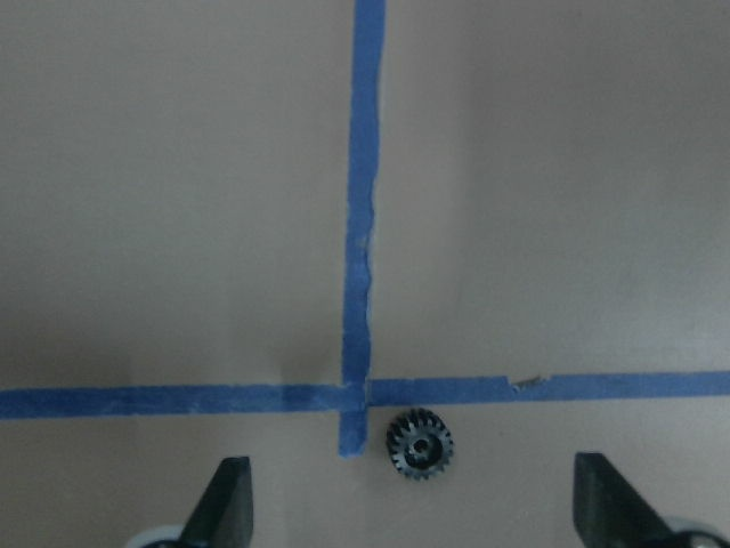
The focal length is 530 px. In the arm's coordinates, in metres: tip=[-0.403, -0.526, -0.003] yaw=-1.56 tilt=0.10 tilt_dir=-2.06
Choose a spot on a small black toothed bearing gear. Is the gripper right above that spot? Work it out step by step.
Small black toothed bearing gear: pixel (419, 442)
Going straight down, the gripper lands at: (408, 463)
Error right in the image ≈ 0.004 m
Error up in the image ≈ 0.006 m
Image right, in the arm's axes = (cos(yaw), sin(yaw)) = (cos(-1.56), sin(-1.56)) = (0.011, -1.000)
Image up, in the arm's axes = (-sin(yaw), cos(yaw)) = (1.000, 0.011)
Move = error right × image right + error up × image up = 0.004 × (0.011, -1.000) + 0.006 × (1.000, 0.011) = (0.006, -0.004) m
Goal = tip + move = (-0.403, -0.526) + (0.006, -0.004) = (-0.397, -0.530) m
Length of the move = √(0.006² + (-0.004)²) = 0.007 m
Lined up (within 0.02 m)? 0.007 < 0.02, so yes
